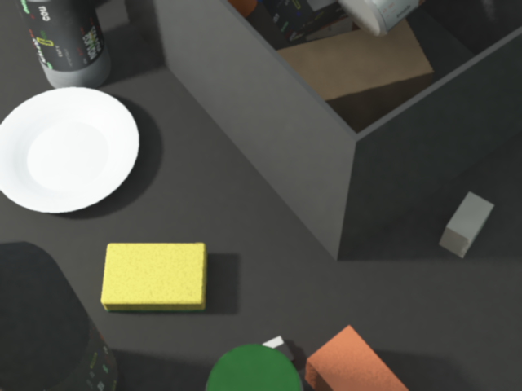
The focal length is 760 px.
spatial distance the plate at column 66, row 149 to point column 223, row 122 - 0.17 meters
the block at column 466, row 224 → the sponge at column 155, row 278 length - 0.31 meters
distance camera to the sponge at column 155, row 278 - 0.73 meters
true distance point column 37, row 140 to point column 360, row 331 - 0.41 meters
camera depth of the block at column 466, row 224 - 0.74 meters
viewer distance to the plate at column 66, row 149 - 0.84 meters
